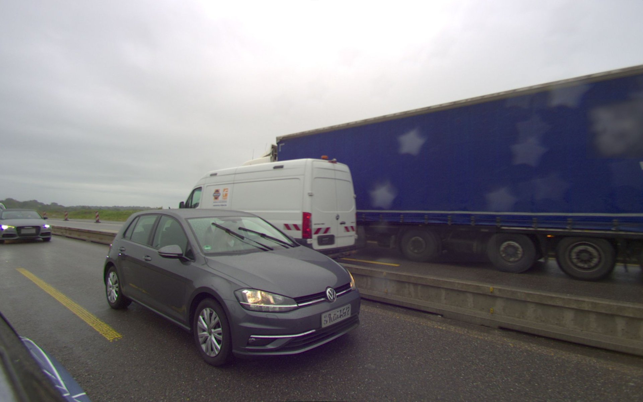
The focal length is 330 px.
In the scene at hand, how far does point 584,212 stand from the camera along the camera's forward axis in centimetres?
657

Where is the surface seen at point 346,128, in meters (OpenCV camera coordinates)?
(0.94, -2.16, 10.44)

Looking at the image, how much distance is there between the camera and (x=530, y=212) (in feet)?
23.5

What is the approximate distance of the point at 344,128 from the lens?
10.5 metres

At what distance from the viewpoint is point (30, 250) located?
11.8 metres

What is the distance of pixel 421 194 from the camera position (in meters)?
7.80

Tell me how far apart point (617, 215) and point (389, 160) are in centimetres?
435

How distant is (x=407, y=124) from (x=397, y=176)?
118 inches

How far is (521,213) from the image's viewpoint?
729cm

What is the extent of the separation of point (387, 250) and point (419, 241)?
1507 mm

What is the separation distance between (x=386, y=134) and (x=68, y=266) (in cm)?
897

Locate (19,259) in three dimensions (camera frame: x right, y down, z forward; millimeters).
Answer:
(-8396, 1650, 9448)

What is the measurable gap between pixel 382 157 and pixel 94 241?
13555 millimetres

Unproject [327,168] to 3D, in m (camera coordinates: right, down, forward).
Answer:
(0.24, -0.65, 7.06)

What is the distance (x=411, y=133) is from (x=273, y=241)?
5754mm

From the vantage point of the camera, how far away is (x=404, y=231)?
261 inches

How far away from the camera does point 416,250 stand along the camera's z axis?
6212mm

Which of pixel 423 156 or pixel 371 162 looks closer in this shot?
pixel 371 162

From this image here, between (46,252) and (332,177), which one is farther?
(46,252)

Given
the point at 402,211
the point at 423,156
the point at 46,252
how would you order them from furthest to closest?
the point at 46,252 → the point at 423,156 → the point at 402,211

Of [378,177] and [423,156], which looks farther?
[423,156]

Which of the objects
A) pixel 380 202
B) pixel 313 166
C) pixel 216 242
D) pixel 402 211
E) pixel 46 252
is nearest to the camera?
pixel 216 242

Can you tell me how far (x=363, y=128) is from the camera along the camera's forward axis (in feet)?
32.8
